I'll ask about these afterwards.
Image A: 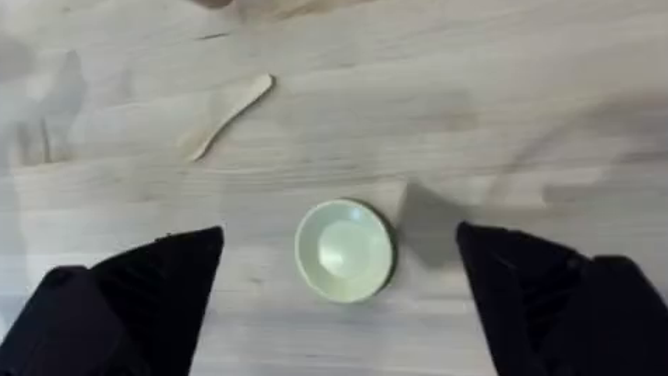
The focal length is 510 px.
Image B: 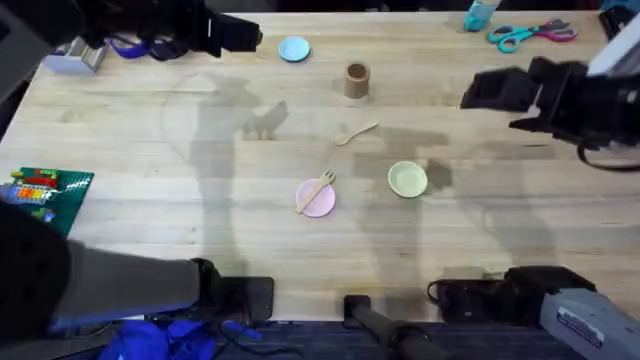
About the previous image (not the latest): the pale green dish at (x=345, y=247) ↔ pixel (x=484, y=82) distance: 158mm
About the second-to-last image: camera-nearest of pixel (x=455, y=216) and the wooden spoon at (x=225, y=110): Pixel (x=455, y=216)
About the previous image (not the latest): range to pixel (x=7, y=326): 560mm
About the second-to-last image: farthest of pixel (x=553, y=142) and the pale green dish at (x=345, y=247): The pale green dish at (x=345, y=247)
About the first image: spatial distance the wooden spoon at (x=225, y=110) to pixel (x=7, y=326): 365mm
